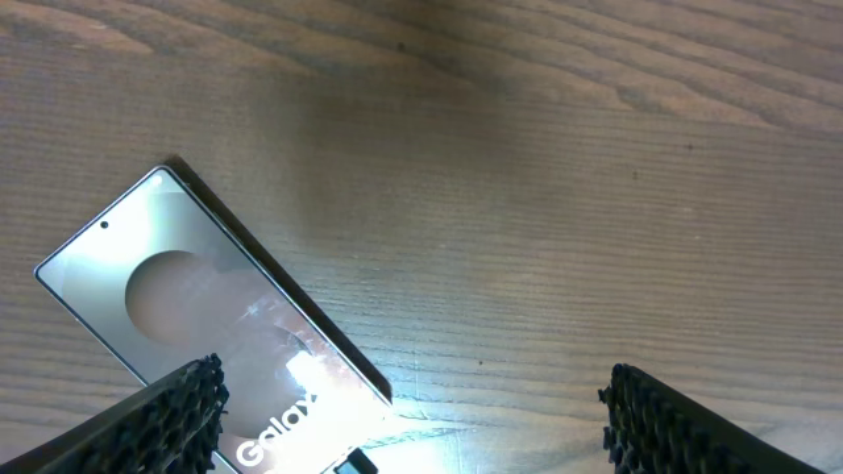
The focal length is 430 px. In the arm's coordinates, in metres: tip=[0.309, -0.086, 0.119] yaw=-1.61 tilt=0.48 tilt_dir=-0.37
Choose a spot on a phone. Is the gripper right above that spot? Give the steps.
Phone: pixel (165, 277)
Spot straight below the gripper: (381, 302)
Gap right in the image ≈ -0.102 m
Gap up in the image ≈ 0.014 m
Image right, in the arm's axes = (cos(yaw), sin(yaw)) = (cos(-1.61), sin(-1.61)) = (-0.039, -0.999)
Image up, in the arm's axes = (-sin(yaw), cos(yaw)) = (0.999, -0.039)
Move = gap right × image right + gap up × image up = -0.102 × (-0.039, -0.999) + 0.014 × (0.999, -0.039) = (0.018, 0.101) m
Target = tip + move = (0.309, -0.086) + (0.018, 0.101) = (0.327, 0.015) m
Distance to move = √(0.018² + 0.101²) = 0.103 m
Lined up (within 0.02 m)? 0.103 ≥ 0.02, so no
